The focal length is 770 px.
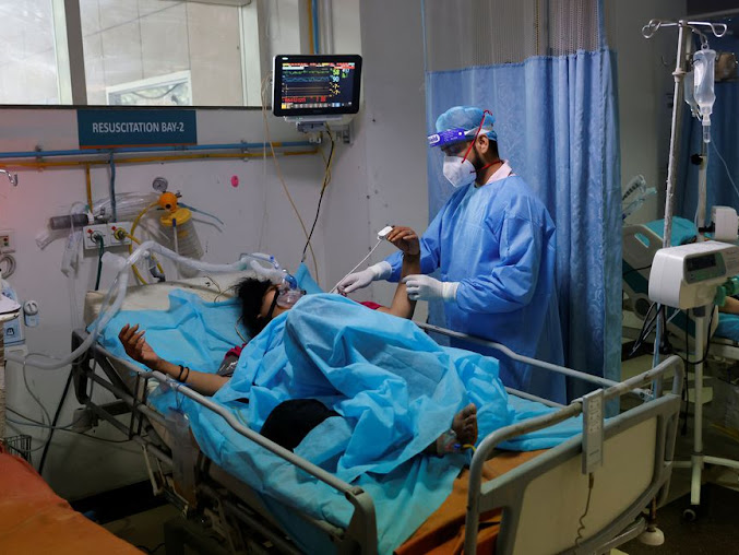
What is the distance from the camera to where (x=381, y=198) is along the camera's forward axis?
392 centimetres

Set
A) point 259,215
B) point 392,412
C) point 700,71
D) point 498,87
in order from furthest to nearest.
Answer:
point 259,215 > point 498,87 > point 700,71 > point 392,412

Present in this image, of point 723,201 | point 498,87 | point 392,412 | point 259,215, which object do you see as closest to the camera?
point 392,412

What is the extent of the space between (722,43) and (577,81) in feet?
7.09

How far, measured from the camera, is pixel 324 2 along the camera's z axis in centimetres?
388

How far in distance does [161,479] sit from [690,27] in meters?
2.34

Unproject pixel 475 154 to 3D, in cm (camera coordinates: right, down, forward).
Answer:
(41, -47, 294)

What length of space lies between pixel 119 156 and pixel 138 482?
150cm

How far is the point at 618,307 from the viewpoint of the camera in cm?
291

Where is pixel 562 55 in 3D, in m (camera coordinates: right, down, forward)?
(0.73, -0.84, 2.89)

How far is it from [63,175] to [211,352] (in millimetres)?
1039

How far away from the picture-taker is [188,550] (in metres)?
3.14

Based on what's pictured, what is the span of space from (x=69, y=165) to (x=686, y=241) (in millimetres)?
2939

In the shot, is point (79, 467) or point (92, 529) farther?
point (79, 467)

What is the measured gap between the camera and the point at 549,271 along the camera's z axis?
9.21 feet

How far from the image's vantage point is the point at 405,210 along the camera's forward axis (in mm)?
4009

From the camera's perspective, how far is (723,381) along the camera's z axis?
3.49 metres

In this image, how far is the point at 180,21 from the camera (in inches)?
187

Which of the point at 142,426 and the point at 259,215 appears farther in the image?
the point at 259,215

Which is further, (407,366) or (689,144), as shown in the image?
(689,144)

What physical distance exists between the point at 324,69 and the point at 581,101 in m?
1.26

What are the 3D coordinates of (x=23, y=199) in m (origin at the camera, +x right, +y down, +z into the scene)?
(-1.43, -0.32, 3.20)

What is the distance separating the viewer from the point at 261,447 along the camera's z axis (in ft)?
6.77
